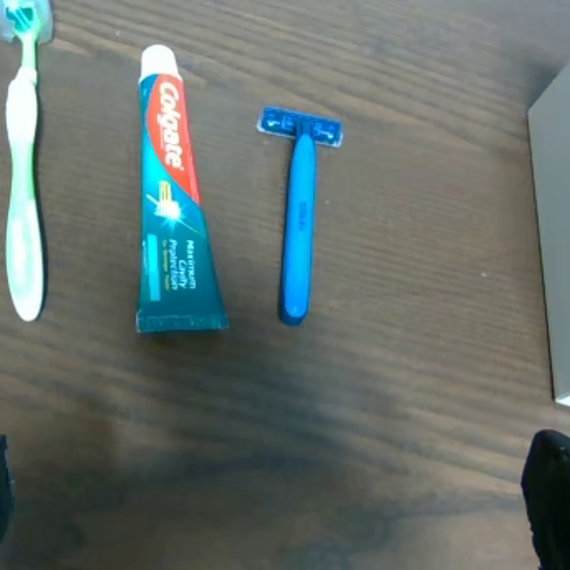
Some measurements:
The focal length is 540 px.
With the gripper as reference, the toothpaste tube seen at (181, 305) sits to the left.
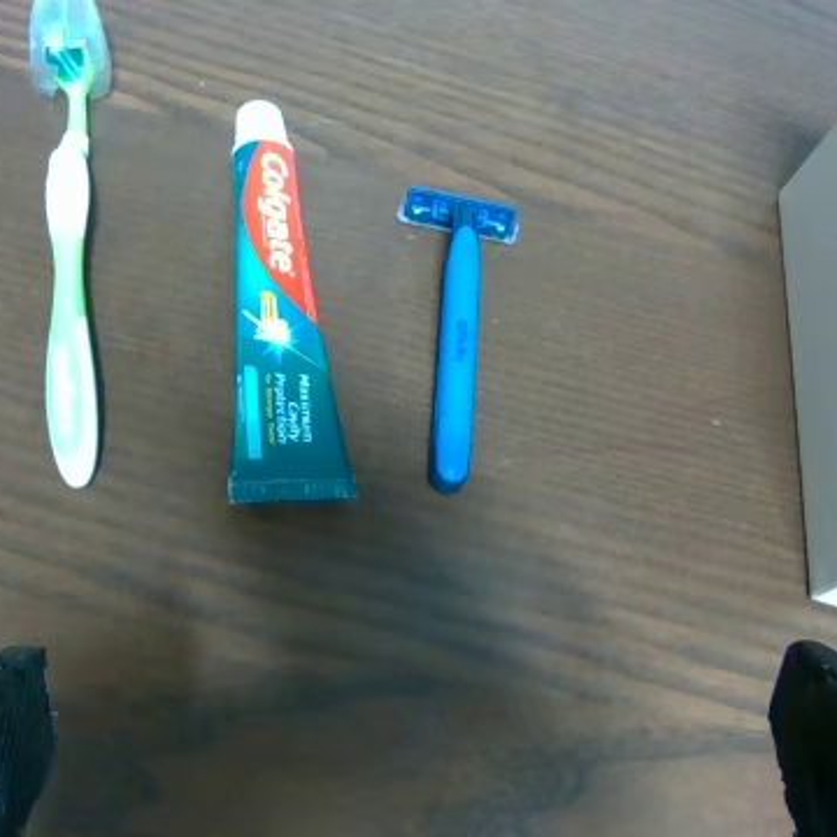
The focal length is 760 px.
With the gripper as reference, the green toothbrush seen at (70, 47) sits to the left.
